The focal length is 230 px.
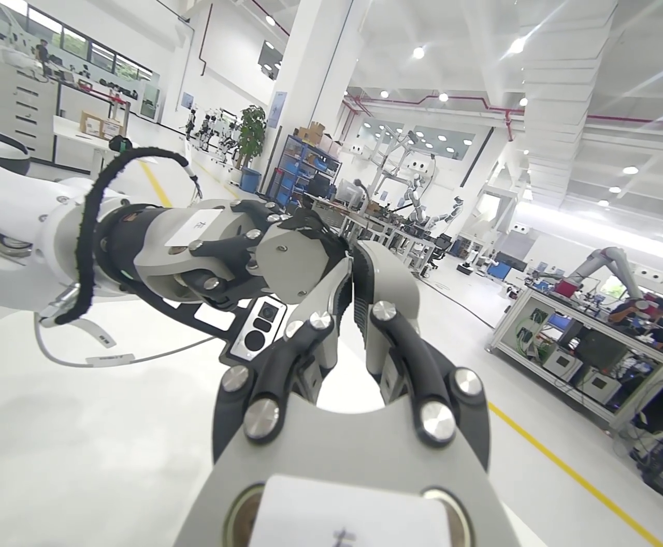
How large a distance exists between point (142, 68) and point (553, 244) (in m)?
9.94

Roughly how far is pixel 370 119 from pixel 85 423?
784.5 centimetres

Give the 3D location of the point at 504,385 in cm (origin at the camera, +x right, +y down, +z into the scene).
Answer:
(149.8, 126.4, 225.4)

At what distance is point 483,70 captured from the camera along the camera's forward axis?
4.23 meters

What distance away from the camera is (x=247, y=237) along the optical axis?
0.13 m

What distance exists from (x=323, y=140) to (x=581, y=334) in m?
5.37

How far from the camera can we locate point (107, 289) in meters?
0.16

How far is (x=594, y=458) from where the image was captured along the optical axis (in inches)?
69.51

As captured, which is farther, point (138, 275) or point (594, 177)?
point (594, 177)

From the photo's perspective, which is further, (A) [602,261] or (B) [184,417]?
(A) [602,261]

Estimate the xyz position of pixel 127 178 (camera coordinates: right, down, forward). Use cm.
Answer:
(-267.9, -91.8, 275.9)

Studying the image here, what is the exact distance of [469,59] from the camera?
441.6cm

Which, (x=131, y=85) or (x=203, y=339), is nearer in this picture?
(x=203, y=339)

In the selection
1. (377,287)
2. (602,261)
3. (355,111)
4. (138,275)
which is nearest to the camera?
(377,287)

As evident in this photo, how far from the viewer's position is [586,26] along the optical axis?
2.76 metres

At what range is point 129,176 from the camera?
285.4cm

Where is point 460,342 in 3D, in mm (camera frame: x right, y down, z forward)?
(1299, 1037, 2744)

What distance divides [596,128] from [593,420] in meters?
4.84

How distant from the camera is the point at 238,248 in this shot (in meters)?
0.13

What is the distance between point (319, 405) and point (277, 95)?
591.6cm

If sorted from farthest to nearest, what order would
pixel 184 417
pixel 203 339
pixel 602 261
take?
pixel 602 261 → pixel 203 339 → pixel 184 417

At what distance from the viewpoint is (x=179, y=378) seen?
40.4cm

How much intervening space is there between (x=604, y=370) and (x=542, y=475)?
1.74 m
